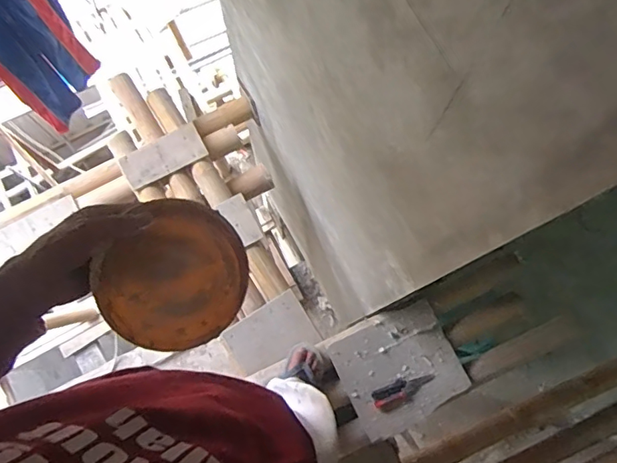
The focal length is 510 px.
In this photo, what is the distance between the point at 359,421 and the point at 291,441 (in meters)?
0.999

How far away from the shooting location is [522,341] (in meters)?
1.515

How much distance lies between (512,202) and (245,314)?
1247 millimetres

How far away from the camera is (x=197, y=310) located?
527mm

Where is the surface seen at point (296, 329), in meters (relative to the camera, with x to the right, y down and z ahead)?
(-0.036, 0.300, 1.571)

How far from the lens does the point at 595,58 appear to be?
12.10 inches

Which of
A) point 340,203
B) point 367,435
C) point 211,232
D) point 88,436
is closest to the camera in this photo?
point 88,436

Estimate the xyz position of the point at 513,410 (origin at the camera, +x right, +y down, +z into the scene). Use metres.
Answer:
(0.698, 0.609, 1.749)

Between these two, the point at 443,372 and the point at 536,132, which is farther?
the point at 443,372

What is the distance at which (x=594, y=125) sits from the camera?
33.1 centimetres

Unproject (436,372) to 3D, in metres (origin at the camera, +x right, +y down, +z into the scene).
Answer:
(0.370, 0.406, 1.482)

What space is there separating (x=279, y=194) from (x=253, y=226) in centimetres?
104.1

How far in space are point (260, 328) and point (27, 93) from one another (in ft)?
4.280

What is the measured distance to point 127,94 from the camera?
165.9 centimetres

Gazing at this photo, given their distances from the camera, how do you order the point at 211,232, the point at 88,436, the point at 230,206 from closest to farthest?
the point at 88,436, the point at 211,232, the point at 230,206

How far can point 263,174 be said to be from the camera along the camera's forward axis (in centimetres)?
172.4

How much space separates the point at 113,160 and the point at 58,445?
58.71 inches

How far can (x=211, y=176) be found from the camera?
5.509ft

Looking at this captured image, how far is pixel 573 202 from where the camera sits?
1.273 ft

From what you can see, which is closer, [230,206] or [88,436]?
[88,436]

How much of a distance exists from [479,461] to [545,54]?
169.3 cm

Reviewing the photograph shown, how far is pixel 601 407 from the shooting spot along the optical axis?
1.778 m

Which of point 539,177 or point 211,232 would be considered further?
point 211,232
